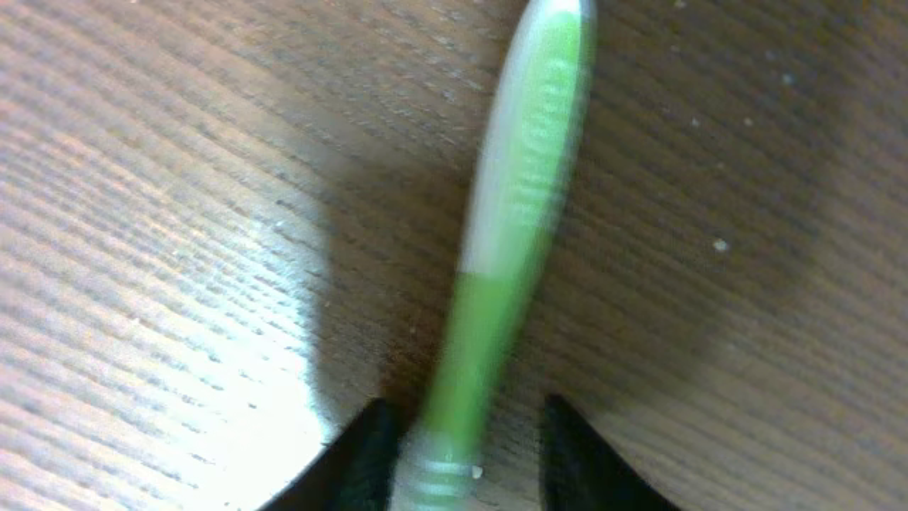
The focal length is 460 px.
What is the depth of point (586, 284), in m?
0.090
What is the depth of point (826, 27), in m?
0.079
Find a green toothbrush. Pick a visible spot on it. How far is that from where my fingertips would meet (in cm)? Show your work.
Where the fingertips would meet: at (453, 419), depth ≈ 9.5 cm
Green toothbrush: at (541, 98), depth ≈ 7.8 cm
Forward = object depth − fingertip depth = 7.8 − 9.5 = -1.7 cm
Right of the fingertips ≈ 1.5 cm
Down from the fingertips ≈ -6.0 cm
Distance = √(forward² + right² + down²) = √((-1.7)² + 1.5² + (-6.0)²) = 6.4 cm
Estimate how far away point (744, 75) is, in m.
0.081
